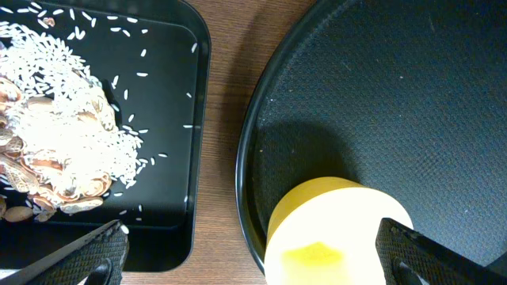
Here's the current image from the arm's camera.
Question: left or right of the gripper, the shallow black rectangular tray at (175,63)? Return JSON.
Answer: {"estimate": "left"}

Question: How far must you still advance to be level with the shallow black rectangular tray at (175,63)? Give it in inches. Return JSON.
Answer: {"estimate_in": 4.8}

